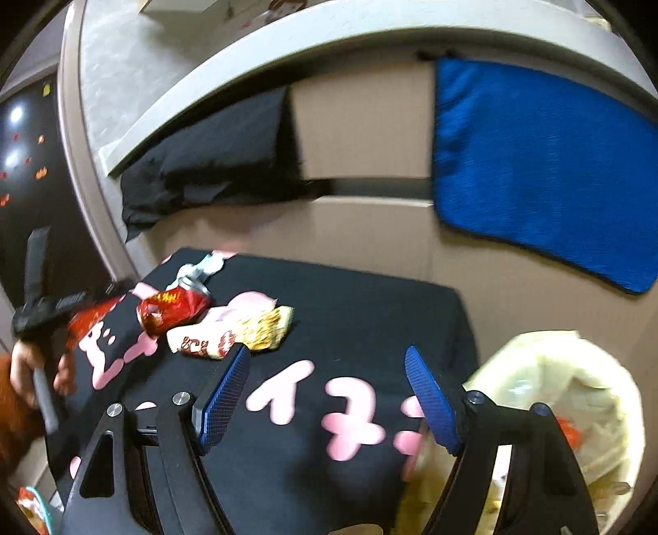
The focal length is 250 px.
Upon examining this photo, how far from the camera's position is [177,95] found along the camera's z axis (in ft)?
0.895

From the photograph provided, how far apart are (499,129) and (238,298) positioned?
0.373m

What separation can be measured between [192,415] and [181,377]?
22.6 cm

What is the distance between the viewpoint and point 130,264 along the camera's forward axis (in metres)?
0.717

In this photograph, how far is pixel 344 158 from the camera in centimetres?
26.6

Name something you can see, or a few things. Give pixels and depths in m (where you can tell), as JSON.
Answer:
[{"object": "pale yellow trash bag", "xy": [554, 390]}, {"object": "crumpled red snack wrapper", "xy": [172, 309], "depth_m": 0.288}, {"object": "silver-white wrapper", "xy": [193, 275]}, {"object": "blue towel", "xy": [534, 164]}]

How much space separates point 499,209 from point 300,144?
0.785 ft

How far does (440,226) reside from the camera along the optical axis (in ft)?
0.847

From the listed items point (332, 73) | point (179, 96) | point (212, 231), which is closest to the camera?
point (332, 73)

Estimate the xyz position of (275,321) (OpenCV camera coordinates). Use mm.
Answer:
(-53, 44, 254)

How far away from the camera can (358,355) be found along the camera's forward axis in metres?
0.230

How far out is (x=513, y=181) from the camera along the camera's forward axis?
18.3 centimetres

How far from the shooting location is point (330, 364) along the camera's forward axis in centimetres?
22.7

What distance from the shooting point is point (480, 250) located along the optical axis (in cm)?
24.7

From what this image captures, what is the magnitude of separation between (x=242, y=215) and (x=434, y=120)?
0.322 m

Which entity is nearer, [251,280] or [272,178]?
[272,178]

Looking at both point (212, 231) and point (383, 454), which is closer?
point (383, 454)

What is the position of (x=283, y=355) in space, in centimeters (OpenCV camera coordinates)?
(-4.4, 7.8, 24.6)
